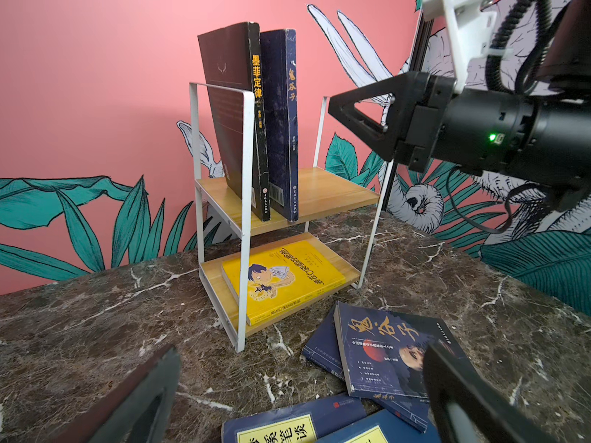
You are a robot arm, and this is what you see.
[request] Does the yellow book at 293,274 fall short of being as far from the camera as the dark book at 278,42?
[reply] No
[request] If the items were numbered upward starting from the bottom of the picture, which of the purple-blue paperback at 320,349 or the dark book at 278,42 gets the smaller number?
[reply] The purple-blue paperback
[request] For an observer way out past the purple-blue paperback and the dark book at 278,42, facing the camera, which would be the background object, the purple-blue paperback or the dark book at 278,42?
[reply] The dark book
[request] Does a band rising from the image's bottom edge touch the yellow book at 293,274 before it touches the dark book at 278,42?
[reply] Yes
